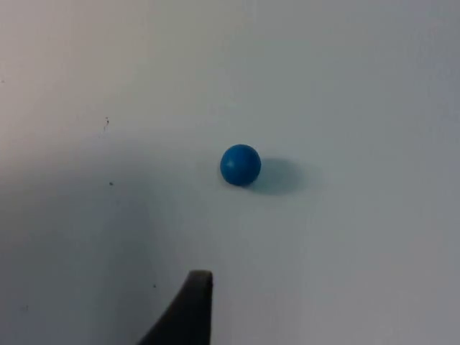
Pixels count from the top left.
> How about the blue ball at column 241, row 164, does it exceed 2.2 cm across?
Yes.
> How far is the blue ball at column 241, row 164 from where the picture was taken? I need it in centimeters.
44.3 cm from the camera.
